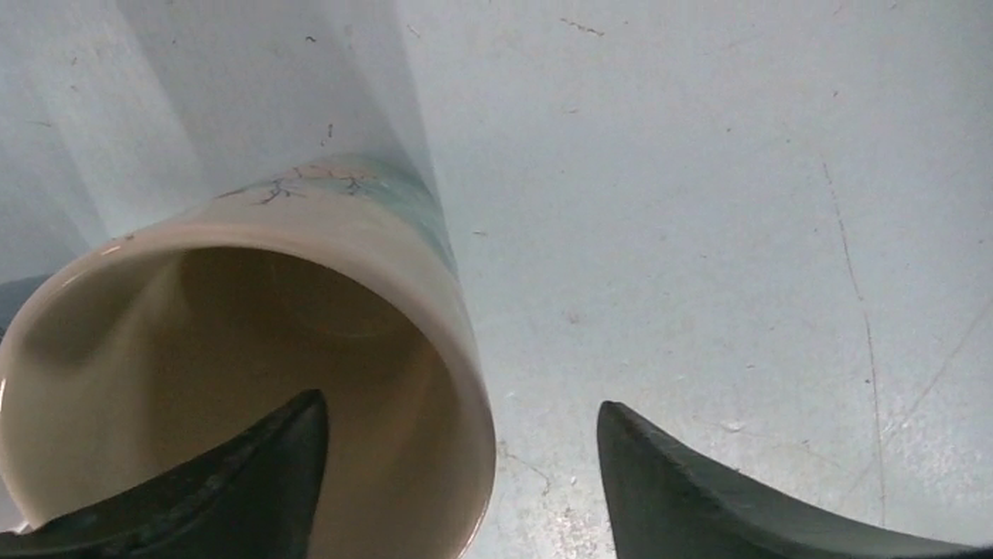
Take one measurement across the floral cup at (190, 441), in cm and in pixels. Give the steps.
Physical size ≈ 9.1 cm
Endpoints: (15, 500), (475, 346)
Size in pixels = sqrt((475 - 15)^2 + (500 - 346)^2) = 485 px
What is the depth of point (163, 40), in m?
0.203
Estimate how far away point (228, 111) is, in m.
0.213
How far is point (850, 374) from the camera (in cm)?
26.6
